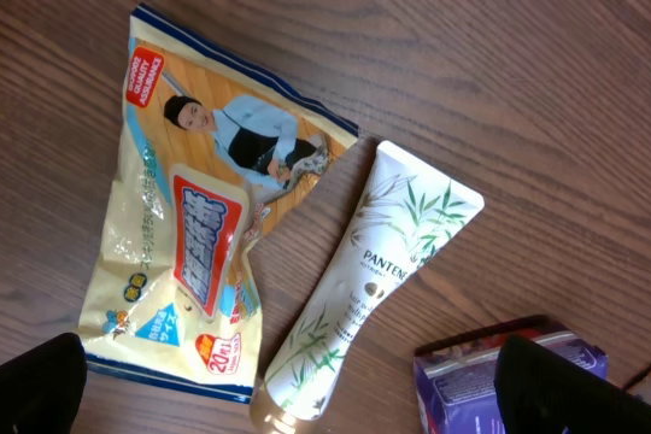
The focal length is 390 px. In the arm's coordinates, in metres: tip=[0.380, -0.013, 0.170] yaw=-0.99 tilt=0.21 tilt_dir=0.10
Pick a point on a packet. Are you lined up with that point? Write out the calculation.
Packet: at (232, 144)
Where the gripper would land: (259, 215)
Gap right in the image ≈ -0.014 m
Gap up in the image ≈ 0.040 m
Image right, in the arm's axes = (cos(yaw), sin(yaw)) = (cos(-0.99), sin(-0.99)) = (0.549, -0.836)
Image up, in the arm's axes = (-sin(yaw), cos(yaw)) = (0.836, 0.549)
Move = gap right * image right + gap up * image up = -0.014 * (0.549, -0.836) + 0.040 * (0.836, 0.549) = (0.026, 0.034) m
Target = tip + move = (0.380, -0.013) + (0.026, 0.034) = (0.406, 0.021) m
Length of the move = sqrt(0.026^2 + 0.034^2) = 0.043 m
Lined up (within 0.02 m)? 0.043 >= 0.02, so no
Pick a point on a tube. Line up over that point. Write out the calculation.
Tube: at (417, 206)
Where the gripper would land: (259, 215)
Gap right in the image ≈ 0.098 m
Gap up in the image ≈ 0.002 m
Image right, in the arm's axes = (cos(yaw), sin(yaw)) = (cos(-0.99), sin(-0.99)) = (0.549, -0.836)
Image up, in the arm's axes = (-sin(yaw), cos(yaw)) = (0.836, 0.549)
Move = gap right * image right + gap up * image up = 0.098 * (0.549, -0.836) + 0.002 * (0.836, 0.549) = (0.055, -0.081) m
Target = tip + move = (0.380, -0.013) + (0.055, -0.081) = (0.435, -0.094) m
Length of the move = sqrt(0.055^2 + (-0.081)^2) = 0.098 m
Already lined up (within 0.02 m)? 0.098 >= 0.02, so no
